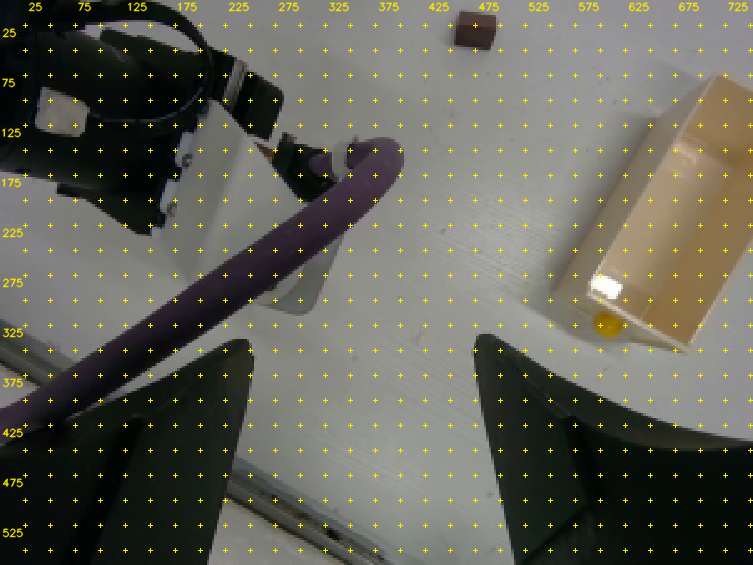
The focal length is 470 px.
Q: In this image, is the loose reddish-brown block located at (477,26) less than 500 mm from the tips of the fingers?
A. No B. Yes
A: B
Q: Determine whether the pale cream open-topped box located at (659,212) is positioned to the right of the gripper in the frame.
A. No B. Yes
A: B
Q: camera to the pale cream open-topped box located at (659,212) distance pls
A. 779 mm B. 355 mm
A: B
